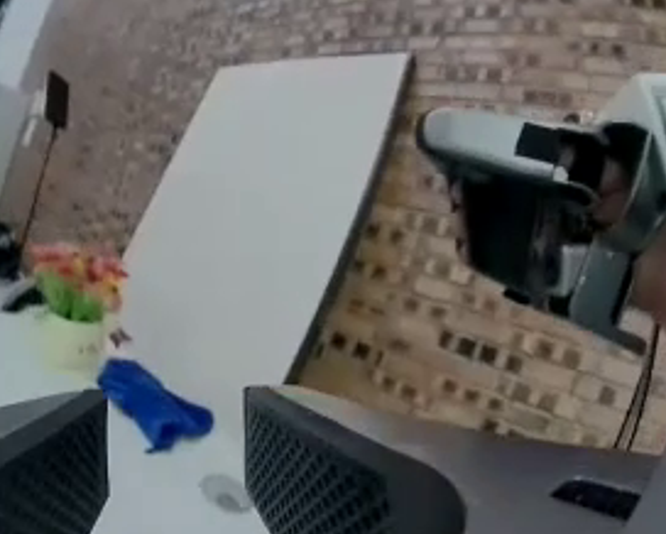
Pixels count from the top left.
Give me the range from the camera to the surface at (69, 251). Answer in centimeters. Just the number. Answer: 48.9
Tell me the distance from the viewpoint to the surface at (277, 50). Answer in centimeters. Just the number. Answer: 148.3
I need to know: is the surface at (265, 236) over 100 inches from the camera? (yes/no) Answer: no
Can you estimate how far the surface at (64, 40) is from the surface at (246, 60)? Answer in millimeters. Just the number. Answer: 2867
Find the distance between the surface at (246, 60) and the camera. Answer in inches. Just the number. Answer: 61.1
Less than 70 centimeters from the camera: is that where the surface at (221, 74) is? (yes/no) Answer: no
